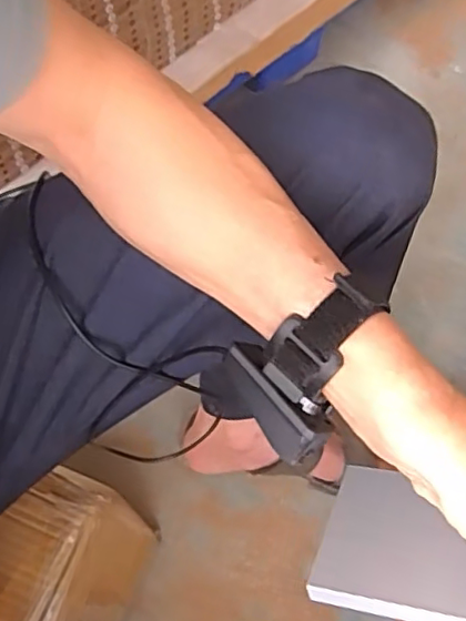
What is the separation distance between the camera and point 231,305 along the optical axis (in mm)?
344

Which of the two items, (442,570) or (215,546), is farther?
(215,546)

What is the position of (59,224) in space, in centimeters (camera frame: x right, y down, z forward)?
(-10.5, -5.2, 41.2)

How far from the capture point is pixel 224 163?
0.325 m

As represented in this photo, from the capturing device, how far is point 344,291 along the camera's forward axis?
11.65 inches

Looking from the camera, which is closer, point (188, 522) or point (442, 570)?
point (442, 570)

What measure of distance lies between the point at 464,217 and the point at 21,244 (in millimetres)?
687

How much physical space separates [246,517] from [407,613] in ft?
1.513

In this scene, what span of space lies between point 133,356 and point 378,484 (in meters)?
0.171

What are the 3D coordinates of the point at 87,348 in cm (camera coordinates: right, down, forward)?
(-9.1, 2.4, 41.9)

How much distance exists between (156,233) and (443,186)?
71.6cm

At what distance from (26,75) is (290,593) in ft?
2.010

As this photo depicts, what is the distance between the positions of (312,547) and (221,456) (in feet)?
0.493

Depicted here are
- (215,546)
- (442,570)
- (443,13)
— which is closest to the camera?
(442,570)

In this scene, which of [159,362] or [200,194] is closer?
[200,194]

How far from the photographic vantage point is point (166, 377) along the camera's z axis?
443mm

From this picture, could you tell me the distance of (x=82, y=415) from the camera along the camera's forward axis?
44.7 centimetres

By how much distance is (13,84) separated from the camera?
0.274 m

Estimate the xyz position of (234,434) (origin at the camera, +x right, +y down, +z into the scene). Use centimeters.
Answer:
(0.2, 12.8, 67.9)

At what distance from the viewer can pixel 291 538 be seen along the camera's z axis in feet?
2.422

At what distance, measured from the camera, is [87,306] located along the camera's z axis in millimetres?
422

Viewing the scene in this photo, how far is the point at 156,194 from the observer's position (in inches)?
12.97

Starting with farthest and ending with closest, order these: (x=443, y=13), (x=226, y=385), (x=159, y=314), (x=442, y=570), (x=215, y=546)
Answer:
(x=443, y=13)
(x=215, y=546)
(x=226, y=385)
(x=159, y=314)
(x=442, y=570)
